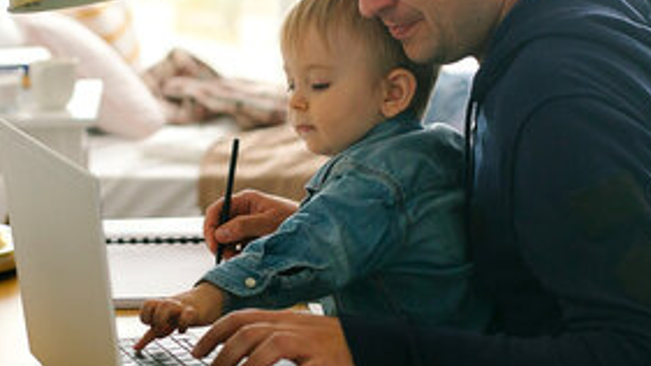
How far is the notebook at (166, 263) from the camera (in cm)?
191.2
